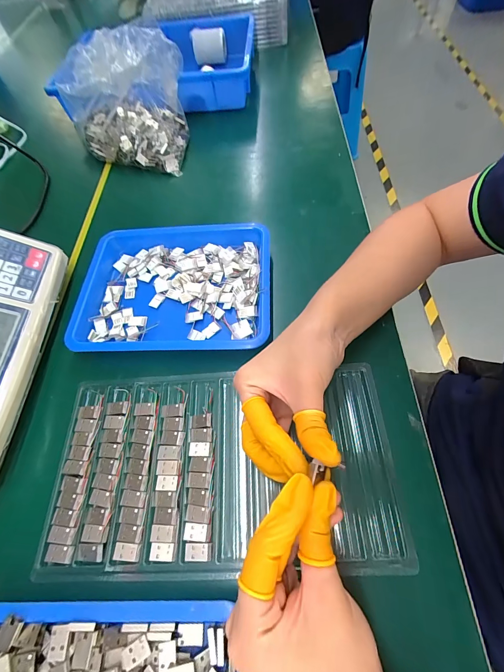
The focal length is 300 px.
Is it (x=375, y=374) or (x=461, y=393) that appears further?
(x=461, y=393)

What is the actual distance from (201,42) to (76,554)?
0.86m

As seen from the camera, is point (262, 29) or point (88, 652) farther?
point (262, 29)

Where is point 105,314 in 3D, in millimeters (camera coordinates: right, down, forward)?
(-170, -25, 354)

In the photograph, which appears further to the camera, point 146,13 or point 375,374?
point 146,13

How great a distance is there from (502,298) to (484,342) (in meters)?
0.16

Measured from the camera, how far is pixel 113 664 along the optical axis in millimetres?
203

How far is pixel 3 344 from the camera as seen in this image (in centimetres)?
30.5

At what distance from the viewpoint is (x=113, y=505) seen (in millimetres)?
256

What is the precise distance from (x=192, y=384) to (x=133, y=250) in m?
0.21

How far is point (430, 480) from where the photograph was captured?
252 millimetres

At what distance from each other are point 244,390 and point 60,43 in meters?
1.50

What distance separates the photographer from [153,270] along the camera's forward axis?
37.7cm

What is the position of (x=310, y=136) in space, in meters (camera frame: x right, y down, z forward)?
(0.096, -0.327, 0.500)

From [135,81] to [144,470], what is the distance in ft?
1.82

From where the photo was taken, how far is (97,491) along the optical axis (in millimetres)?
262

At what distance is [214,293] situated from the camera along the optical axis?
347 mm

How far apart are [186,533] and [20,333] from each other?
0.26m

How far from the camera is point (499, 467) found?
0.32 meters

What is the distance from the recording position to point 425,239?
0.974ft

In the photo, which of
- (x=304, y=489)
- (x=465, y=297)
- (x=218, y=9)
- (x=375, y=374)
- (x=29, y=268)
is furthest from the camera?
(x=465, y=297)

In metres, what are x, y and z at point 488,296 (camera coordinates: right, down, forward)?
(0.794, -0.132, 1.023)

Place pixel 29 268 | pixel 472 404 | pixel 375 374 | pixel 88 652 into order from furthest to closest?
pixel 472 404
pixel 29 268
pixel 375 374
pixel 88 652
